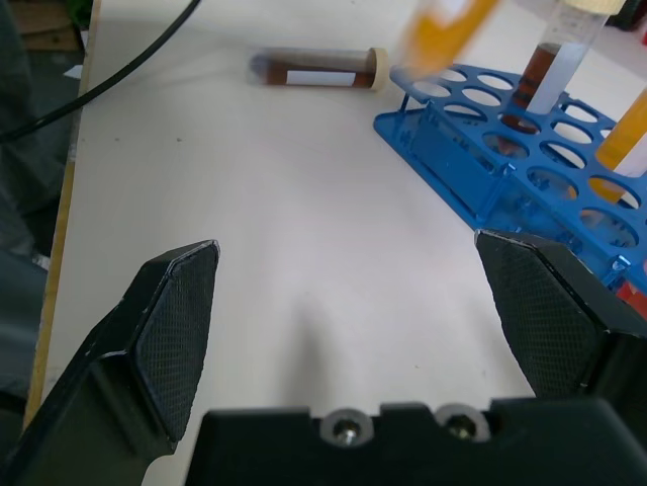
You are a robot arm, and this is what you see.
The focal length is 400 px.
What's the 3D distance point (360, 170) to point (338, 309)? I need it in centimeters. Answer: 11cm.
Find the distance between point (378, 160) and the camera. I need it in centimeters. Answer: 27cm.
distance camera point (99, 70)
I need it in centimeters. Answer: 29cm.
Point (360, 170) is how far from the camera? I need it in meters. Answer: 0.26m.
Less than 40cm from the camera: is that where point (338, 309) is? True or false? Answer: True.
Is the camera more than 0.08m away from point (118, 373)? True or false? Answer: False.
